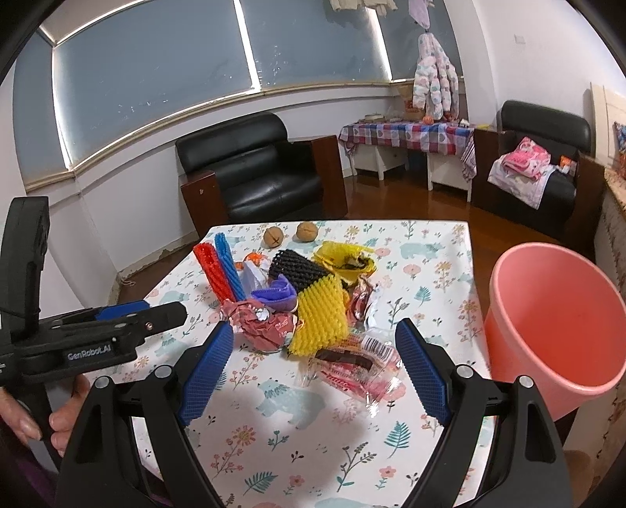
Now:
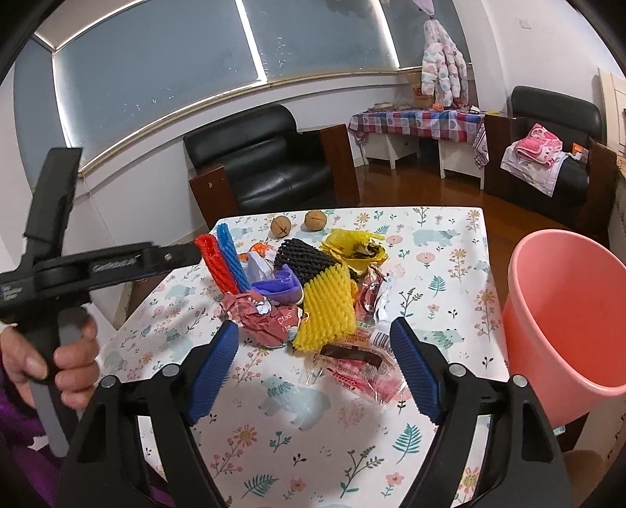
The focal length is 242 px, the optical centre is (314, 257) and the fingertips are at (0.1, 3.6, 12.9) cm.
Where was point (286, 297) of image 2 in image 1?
[283, 305]
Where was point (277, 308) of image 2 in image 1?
[274, 315]
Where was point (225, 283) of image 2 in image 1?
[222, 290]
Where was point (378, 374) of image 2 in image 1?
[369, 376]
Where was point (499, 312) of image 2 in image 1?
[481, 321]
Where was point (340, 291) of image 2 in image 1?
[333, 300]
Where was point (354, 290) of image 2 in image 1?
[346, 299]
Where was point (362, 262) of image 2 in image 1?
[352, 273]
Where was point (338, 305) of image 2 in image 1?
[331, 313]
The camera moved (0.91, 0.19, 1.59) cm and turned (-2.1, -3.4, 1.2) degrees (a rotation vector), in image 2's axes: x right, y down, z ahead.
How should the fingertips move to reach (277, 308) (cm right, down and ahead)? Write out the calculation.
Match in image 1: (274, 315)
Lens distortion: small
With the camera's turn undone = (274, 315) rotated by (2.1, 3.4, -1.2) degrees = (290, 306)
Shift in x = 290 − 277 = 13 px
Pixels from centre = 290 − 314 = -24 px
Depth = (focal length × move right − pixels from centre × move ahead) / shift = (242 × 0.91 − (-24) × 1.59) / 13 = (220.22 − (-38.16)) / 13 = 258.38 / 13 = 19.9 cm
Right of the camera = (x − centre x) × depth / focal length = (277 − 314) × 19.9 / 242 = -3.0 cm
Down from the camera = (y − centre y) × depth / focal length = (308 − 257) × 19.9 / 242 = 4.2 cm
Offset = (right, down, depth) − fingertips = (-3.0, 4.2, 19.9) − (0.1, 3.6, 12.9) = (-3.1, 0.6, 7.0) cm
Would the fingertips close on that exact spot? no
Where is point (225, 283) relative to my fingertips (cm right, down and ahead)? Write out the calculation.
Match in image 1: (222, 290)
Lens distortion: small
With the camera's turn undone = (222, 290) rotated by (2.1, 3.4, -1.2) degrees = (239, 282)
Shift in x = 239 − 225 = 14 px
Pixels from centre = 239 − 314 = -75 px
Depth = (focal length × move right − pixels from centre × move ahead) / shift = (242 × 0.91 − (-75) × 1.59) / 14 = (220.22 − (-119.25)) / 14 = 339.47 / 14 = 24.2 cm
Right of the camera ≈ -9.4 cm
Down from the camera ≈ 2.8 cm
Offset = (right, down, depth) − fingertips = (-9.4, 2.8, 24.2) − (0.1, 3.6, 12.9) = (-9.5, -0.8, 11.3) cm
Would the fingertips close on that exact spot? no
